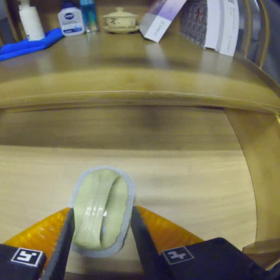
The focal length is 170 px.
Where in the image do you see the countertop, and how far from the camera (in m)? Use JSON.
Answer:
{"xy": [117, 78], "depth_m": 0.160}

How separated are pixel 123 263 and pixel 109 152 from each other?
17.6cm

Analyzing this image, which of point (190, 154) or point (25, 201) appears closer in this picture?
point (25, 201)

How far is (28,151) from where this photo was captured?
221 millimetres

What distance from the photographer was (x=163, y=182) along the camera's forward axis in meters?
0.215

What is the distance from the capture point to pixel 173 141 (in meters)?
0.256

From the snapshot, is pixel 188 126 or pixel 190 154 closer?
pixel 190 154

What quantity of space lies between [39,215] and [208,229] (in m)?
0.228

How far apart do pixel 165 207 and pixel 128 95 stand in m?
0.156

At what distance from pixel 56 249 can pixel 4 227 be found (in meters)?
0.172

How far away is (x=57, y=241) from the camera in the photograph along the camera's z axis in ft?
0.250

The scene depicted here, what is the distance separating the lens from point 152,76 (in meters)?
0.167

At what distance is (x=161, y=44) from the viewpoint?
0.258 metres

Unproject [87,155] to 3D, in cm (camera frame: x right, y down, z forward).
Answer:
(-7.5, 2.6, 22.9)

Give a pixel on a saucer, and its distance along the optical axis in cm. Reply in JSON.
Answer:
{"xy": [121, 31], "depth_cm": 29.5}

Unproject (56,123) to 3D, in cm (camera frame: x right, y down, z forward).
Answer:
(-14.2, -3.4, 26.0)

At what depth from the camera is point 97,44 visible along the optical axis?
9.63 inches

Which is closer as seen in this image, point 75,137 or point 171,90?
point 171,90

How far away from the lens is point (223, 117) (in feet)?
1.004
